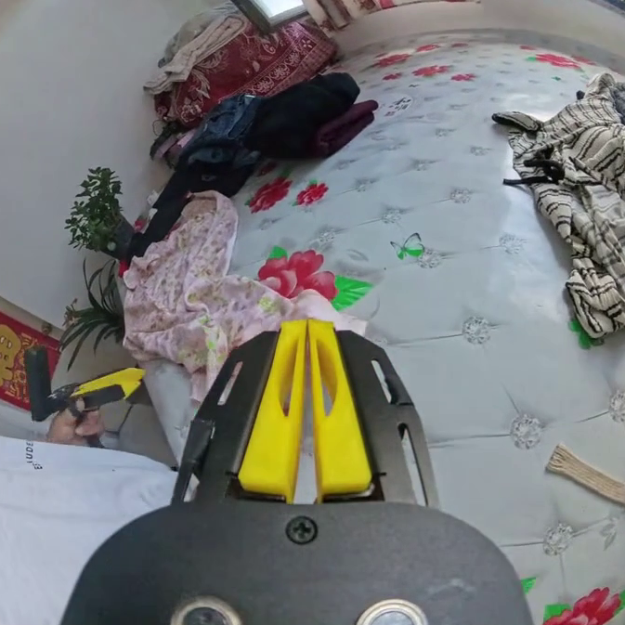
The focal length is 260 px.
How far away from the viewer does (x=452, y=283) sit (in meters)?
0.294

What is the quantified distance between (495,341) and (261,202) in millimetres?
599

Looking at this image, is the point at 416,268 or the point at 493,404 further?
the point at 416,268

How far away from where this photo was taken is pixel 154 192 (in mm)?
1259

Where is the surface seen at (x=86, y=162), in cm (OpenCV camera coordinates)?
(-127.4, -89.9, 101.9)

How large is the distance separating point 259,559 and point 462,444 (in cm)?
24.7

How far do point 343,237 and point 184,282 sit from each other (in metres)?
0.431

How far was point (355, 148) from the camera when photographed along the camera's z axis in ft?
1.820

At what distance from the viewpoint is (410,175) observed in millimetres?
421

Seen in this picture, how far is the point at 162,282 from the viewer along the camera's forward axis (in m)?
0.706

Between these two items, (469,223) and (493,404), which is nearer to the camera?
(493,404)

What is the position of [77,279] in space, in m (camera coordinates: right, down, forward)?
(-1.424, -0.232, 1.194)

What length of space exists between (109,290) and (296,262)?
1413 millimetres

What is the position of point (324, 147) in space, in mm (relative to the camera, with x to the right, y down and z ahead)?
(34, -394, 560)

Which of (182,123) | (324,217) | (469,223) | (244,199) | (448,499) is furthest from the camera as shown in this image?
(182,123)

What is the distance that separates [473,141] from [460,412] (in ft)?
1.578

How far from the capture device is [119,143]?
1095 mm

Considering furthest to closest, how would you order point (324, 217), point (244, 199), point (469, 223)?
point (244, 199)
point (324, 217)
point (469, 223)

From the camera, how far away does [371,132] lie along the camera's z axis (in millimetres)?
564

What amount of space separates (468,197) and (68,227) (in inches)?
57.08

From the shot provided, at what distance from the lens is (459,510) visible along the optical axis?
0.179 metres

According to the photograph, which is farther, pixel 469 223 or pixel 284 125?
pixel 284 125

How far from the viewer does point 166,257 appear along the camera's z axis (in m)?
0.787
